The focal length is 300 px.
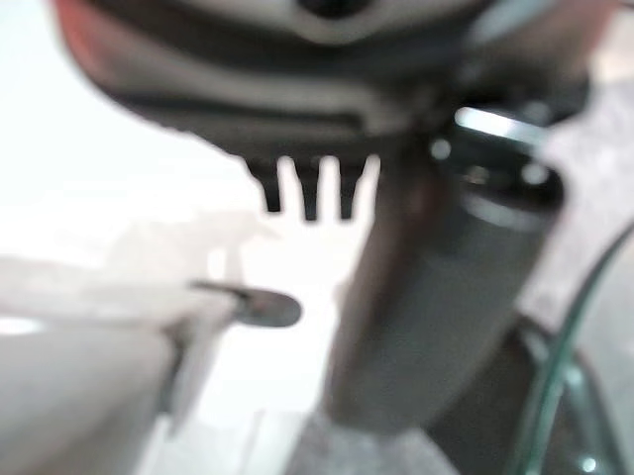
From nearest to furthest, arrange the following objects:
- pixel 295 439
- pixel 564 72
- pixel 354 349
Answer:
pixel 564 72 < pixel 354 349 < pixel 295 439

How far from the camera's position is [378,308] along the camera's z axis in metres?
0.069

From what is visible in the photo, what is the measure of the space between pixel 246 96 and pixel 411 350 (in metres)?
0.063

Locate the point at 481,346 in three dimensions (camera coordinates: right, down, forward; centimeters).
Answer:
(3.4, 2.2, 6.8)

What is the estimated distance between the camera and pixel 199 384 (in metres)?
0.164

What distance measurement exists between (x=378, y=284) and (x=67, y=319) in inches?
5.37

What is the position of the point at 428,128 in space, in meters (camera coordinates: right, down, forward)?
(0.019, -0.024, 0.058)

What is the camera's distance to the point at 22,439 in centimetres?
6.2

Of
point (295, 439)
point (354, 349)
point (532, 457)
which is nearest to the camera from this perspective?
point (354, 349)

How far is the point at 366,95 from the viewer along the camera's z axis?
0.048 metres

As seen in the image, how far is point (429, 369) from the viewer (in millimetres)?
73

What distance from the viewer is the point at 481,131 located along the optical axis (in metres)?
0.055

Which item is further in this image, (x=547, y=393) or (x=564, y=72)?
(x=547, y=393)

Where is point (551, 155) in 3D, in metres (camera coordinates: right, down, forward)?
(0.449, -0.193, 0.612)

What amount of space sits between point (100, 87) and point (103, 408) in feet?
0.279

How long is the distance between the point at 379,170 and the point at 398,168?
10mm

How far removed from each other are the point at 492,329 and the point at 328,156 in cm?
5.4

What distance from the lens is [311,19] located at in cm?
3.9

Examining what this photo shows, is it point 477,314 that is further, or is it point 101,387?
point 101,387

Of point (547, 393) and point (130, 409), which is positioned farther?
point (547, 393)

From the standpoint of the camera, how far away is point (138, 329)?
0.126 metres

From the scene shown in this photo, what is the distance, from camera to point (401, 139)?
0.061 metres

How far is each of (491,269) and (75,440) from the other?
0.103m
